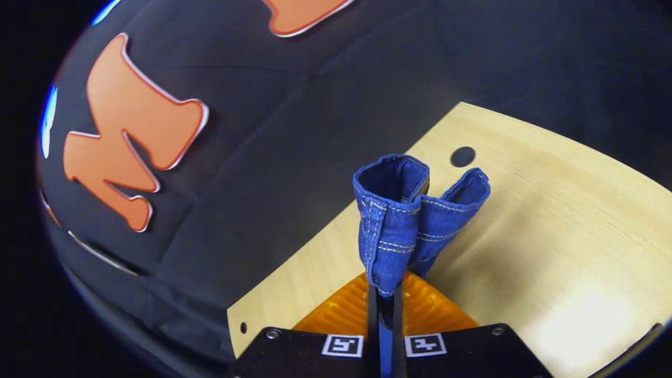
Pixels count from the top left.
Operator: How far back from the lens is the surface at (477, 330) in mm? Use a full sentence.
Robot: Along the camera's viewing axis, the surface at (477, 330) is 60 mm out.
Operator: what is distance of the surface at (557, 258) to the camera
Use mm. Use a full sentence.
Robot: The distance from the camera to the surface at (557, 258) is 198 mm.
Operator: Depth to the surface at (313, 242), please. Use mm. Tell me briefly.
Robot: The surface at (313, 242) sits 644 mm from the camera.
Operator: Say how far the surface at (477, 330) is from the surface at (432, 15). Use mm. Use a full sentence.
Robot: The Euclidean distance from the surface at (477, 330) to the surface at (432, 15) measures 551 mm.
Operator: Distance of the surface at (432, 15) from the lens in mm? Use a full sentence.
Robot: From where the picture was taken, the surface at (432, 15) is about 321 mm away.
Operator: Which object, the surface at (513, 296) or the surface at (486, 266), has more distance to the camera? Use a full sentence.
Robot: From the camera's viewpoint, the farther of the surface at (513, 296) and the surface at (486, 266) is the surface at (486, 266).
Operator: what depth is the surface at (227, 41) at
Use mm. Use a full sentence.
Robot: The surface at (227, 41) lies at roughly 267 mm from the camera.
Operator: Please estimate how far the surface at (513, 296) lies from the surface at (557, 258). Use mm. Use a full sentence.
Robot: A string stretched from the surface at (513, 296) to the surface at (557, 258) would measure 88 mm.
